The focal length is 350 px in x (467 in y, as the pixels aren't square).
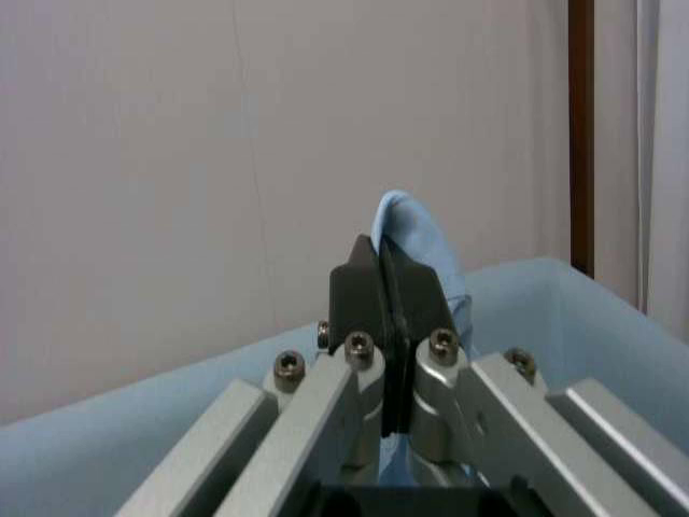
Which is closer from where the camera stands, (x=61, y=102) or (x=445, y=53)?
(x=61, y=102)

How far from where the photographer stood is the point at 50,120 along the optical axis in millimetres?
584

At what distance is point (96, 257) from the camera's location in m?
0.616

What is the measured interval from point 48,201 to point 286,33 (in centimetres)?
48.8

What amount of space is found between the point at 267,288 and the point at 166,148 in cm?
27.7

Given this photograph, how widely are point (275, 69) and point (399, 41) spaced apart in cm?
28.3

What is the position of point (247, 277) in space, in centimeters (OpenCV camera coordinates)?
(-19.5, 2.6, 72.1)

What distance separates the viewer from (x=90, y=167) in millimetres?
594

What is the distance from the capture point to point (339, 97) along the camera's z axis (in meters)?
0.748

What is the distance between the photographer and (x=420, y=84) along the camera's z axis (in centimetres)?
80.1

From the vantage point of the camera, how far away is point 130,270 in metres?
0.640

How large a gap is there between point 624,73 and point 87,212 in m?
1.259

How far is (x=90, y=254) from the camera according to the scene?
2.013 feet

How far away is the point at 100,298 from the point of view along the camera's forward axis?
2.075ft

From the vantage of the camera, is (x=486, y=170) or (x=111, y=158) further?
(x=486, y=170)

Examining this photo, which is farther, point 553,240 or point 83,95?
point 553,240

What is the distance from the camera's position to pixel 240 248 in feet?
2.329

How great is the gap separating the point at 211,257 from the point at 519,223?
30.14 inches

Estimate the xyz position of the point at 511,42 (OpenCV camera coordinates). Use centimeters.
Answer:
(40.9, -39.2, 83.1)

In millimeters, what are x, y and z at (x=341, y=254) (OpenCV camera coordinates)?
(0, -10, 790)

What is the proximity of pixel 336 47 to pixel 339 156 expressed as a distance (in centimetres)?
16.8
